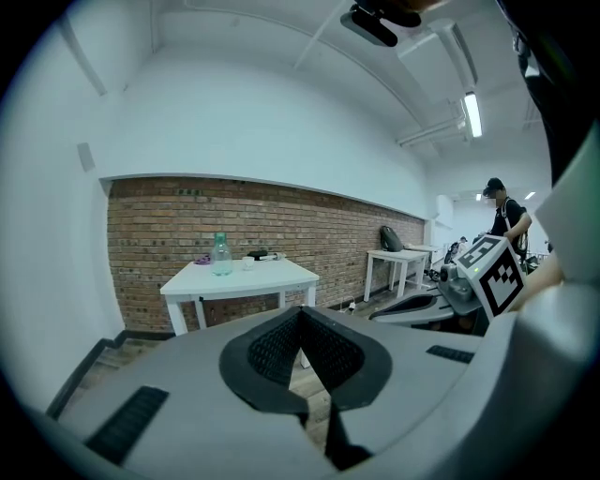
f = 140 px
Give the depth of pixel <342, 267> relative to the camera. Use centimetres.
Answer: Around 173.6 cm
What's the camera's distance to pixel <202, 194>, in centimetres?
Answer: Around 101.0 cm
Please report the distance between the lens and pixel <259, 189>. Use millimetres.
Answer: Around 1223 mm
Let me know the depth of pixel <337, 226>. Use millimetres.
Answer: Around 1658 mm
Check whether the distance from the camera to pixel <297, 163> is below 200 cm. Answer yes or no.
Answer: Yes
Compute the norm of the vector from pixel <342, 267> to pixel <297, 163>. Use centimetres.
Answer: Around 130.7 cm
